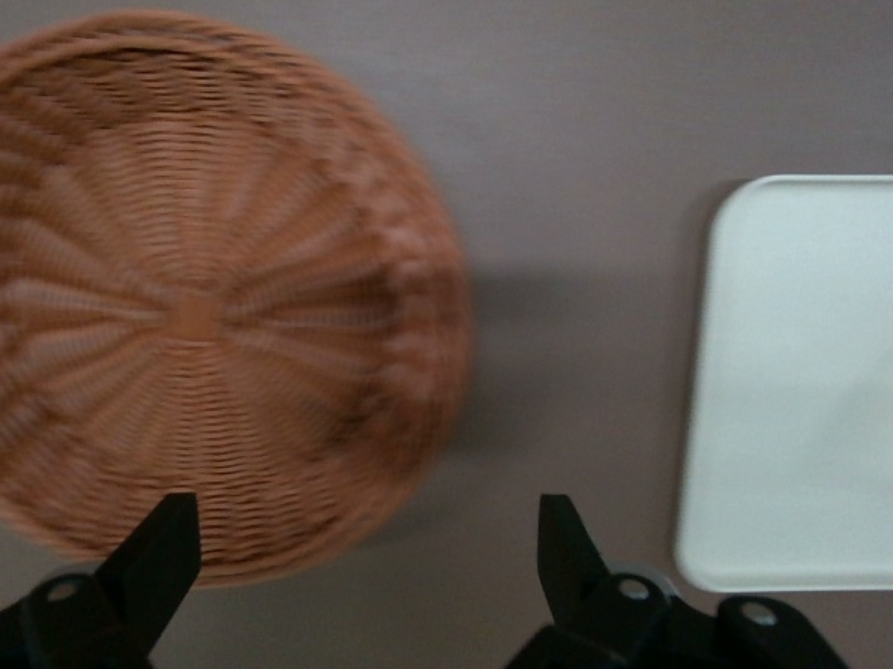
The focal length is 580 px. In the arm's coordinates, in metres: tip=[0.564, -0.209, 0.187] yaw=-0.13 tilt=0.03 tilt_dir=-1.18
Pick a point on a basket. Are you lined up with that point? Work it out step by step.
Basket: at (189, 296)
Going straight down, the gripper lands at: (389, 355)
Offset right in the image ~ -0.110 m
Offset up in the image ~ 0.035 m
Image right, in the arm's axes = (cos(yaw), sin(yaw)) = (cos(-0.13), sin(-0.13)) = (0.992, -0.130)
Image up, in the arm's axes = (-sin(yaw), cos(yaw)) = (0.130, 0.992)
Move = offset right * image right + offset up * image up = -0.110 * (0.992, -0.130) + 0.035 * (0.130, 0.992) = (-0.105, 0.049) m
Target = tip + move = (0.564, -0.209) + (-0.105, 0.049) = (0.459, -0.160) m
Distance to move = sqrt((-0.105)**2 + 0.049**2) = 0.116 m
Lined up (within 0.02 m)? 0.116 >= 0.02, so no
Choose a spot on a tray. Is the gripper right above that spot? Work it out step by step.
Tray: at (803, 401)
Going straight down, the gripper lands at: (389, 355)
Offset right in the image ~ 0.253 m
Offset up in the image ~ -0.039 m
Image right, in the arm's axes = (cos(yaw), sin(yaw)) = (cos(-0.13), sin(-0.13)) = (0.992, -0.130)
Image up, in the arm's axes = (-sin(yaw), cos(yaw)) = (0.130, 0.992)
Move = offset right * image right + offset up * image up = 0.253 * (0.992, -0.130) + (-0.039) * (0.130, 0.992) = (0.246, -0.072) m
Target = tip + move = (0.564, -0.209) + (0.246, -0.072) = (0.810, -0.281) m
Distance to move = sqrt(0.246**2 + (-0.072)**2) = 0.256 m
Lined up (within 0.02 m)? 0.256 >= 0.02, so no
